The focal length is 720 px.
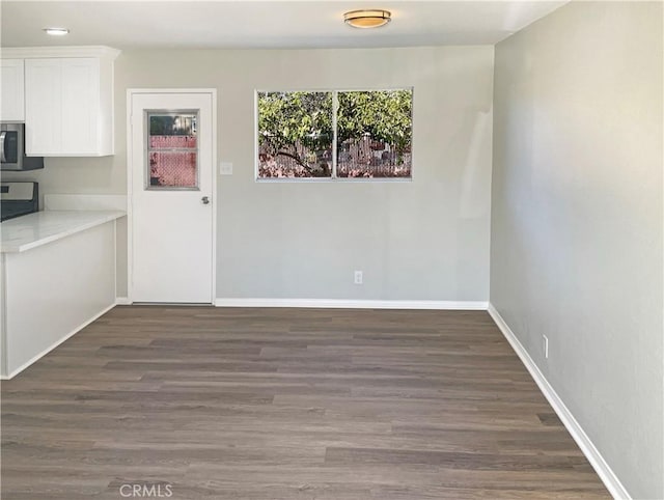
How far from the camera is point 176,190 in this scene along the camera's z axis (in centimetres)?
625

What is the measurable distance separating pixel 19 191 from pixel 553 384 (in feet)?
15.1

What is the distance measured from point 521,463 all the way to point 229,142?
12.7 ft

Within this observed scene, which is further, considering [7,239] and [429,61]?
[429,61]

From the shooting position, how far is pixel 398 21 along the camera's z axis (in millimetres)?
4621

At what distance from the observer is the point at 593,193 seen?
330cm

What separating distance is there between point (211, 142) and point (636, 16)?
4.02m

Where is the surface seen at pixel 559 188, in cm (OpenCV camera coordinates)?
(123, -33, 391)

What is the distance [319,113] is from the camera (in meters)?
6.15

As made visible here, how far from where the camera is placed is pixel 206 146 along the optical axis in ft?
20.3

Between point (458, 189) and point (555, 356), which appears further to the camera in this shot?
point (458, 189)

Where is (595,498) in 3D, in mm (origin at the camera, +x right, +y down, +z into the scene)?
(1065, 1006, 2926)

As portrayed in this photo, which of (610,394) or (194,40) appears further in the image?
(194,40)

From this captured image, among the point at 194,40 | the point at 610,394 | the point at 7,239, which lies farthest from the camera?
the point at 194,40

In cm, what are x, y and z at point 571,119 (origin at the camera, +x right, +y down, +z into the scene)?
(123, -67, 372)

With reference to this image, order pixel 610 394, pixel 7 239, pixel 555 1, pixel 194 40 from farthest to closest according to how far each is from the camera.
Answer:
pixel 194 40 > pixel 7 239 > pixel 555 1 > pixel 610 394

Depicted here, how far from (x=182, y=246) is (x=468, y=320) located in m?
2.52

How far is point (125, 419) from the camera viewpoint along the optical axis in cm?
376

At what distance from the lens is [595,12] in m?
3.35

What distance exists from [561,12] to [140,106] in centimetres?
364

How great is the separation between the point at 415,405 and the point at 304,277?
2485 mm

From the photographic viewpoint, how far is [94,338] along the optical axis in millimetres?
5266

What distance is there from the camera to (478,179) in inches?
240
